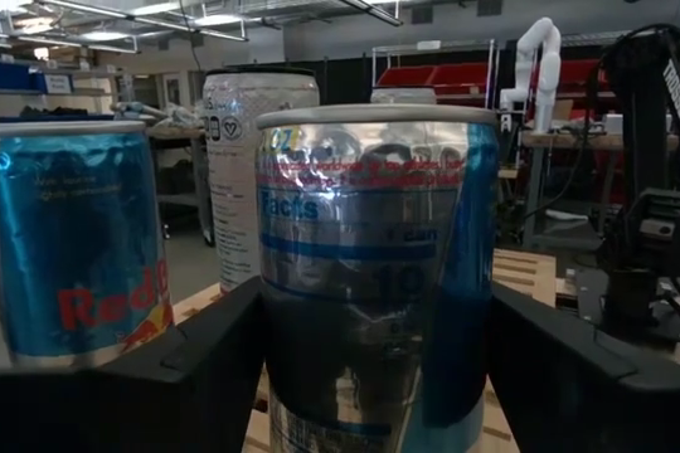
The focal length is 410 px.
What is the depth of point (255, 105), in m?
0.177
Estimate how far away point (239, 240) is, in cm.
19.8
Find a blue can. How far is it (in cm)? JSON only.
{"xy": [57, 176], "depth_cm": 11.3}
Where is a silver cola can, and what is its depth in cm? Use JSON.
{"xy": [379, 170], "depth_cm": 7.2}
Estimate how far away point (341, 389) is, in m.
0.081
